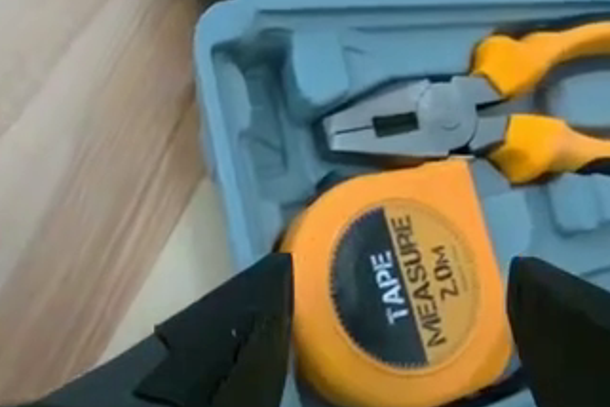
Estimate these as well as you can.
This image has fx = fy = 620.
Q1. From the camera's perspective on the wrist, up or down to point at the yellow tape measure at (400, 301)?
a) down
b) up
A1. a

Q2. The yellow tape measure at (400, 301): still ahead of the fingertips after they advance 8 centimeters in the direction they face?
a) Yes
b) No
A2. b

